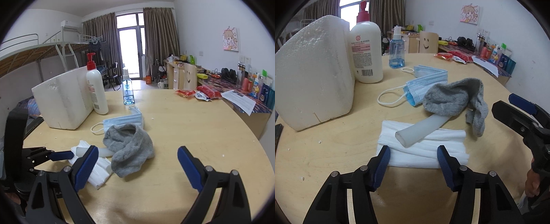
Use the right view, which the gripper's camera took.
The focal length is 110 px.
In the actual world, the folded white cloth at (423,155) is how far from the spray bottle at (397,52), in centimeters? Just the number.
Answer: 25.7
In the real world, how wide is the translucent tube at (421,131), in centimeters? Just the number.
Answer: 2.0
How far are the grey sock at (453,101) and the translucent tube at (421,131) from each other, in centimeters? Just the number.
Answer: 7.0
